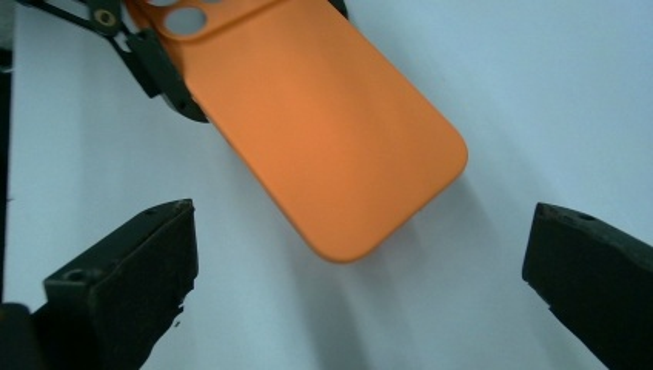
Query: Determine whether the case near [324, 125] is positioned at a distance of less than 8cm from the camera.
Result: Nope
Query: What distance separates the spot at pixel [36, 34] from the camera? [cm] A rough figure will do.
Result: 23cm
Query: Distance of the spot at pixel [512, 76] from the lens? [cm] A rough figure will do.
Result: 21cm
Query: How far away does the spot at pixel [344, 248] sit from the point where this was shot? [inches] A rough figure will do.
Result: 4in
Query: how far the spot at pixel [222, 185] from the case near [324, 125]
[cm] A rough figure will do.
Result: 8cm
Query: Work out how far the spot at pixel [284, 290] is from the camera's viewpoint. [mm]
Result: 158mm
